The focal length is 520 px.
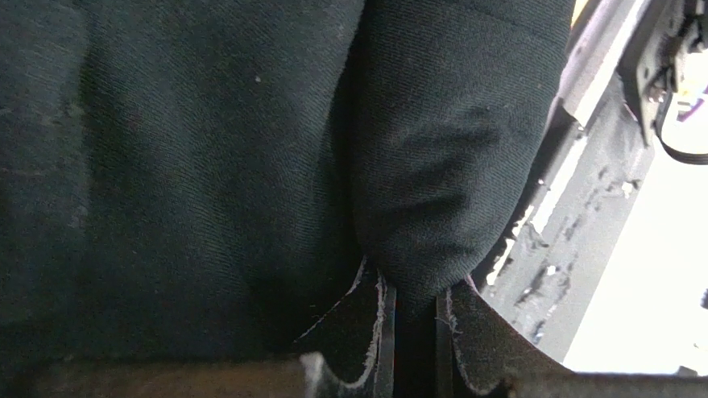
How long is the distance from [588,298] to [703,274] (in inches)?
15.68

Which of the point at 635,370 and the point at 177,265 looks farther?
the point at 635,370

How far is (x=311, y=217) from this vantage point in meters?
0.123

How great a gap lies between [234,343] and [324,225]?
3.4 cm

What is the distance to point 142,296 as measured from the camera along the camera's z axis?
0.108 meters

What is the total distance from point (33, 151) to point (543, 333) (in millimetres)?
230

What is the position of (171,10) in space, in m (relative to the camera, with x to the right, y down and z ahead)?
(-0.032, -0.033, 0.096)

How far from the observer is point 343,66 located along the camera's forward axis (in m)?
0.127

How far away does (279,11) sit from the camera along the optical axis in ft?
0.340

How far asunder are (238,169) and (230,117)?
0.036 ft

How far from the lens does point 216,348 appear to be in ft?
0.398

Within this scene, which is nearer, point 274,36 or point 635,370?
point 274,36

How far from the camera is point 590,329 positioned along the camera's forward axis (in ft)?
0.993

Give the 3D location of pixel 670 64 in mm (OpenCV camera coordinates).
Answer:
(181, -77, 278)

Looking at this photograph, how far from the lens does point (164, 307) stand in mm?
111

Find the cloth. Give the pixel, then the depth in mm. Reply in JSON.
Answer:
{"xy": [139, 118], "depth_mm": 98}

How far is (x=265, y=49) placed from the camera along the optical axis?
10.5 centimetres

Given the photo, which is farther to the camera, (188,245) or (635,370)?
(635,370)
